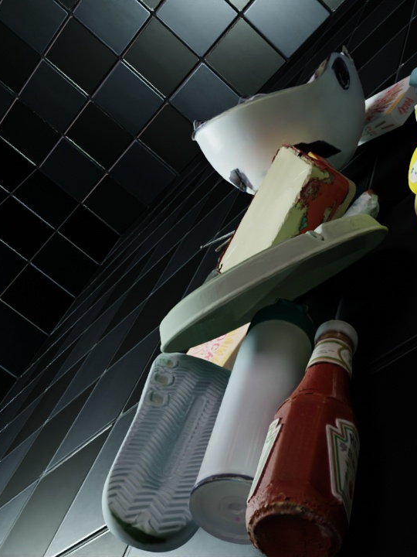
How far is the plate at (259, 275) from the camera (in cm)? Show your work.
Opposite edges: (160, 338), (383, 225)
Actual span across the view ≈ 22.6 cm
Span in the image = √((383 - 160)² + (338 - 225)²) = 250 px
Focal length ≈ 710 px
Distance = focal length × actual span / span in the image = 710 × 22.6 / 250 = 64.2 cm
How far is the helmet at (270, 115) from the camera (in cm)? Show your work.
Opposite edges: (210, 166), (361, 86)
Actual span across the view ≈ 22.5 cm
Span in the image = √((361 - 210)² + (166 - 86)²) = 171 px
Distance = focal length × actual span / span in the image = 710 × 22.5 / 171 = 93.4 cm
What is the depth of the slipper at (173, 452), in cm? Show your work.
Opposite edges: (182, 352), (142, 549)
Actual span across the view ≈ 17.0 cm
Span in the image = √((182 - 142)² + (549 - 352)²) = 201 px
Distance = focal length × actual span / span in the image = 710 × 17.0 / 201 = 60.0 cm
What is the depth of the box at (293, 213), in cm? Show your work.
Opposite edges: (294, 146), (223, 273)
Actual span across the view ≈ 15.8 cm
Span in the image = √((294 - 223)² + (273 - 146)²) = 145 px
Distance = focal length × actual span / span in the image = 710 × 15.8 / 145 = 77.4 cm
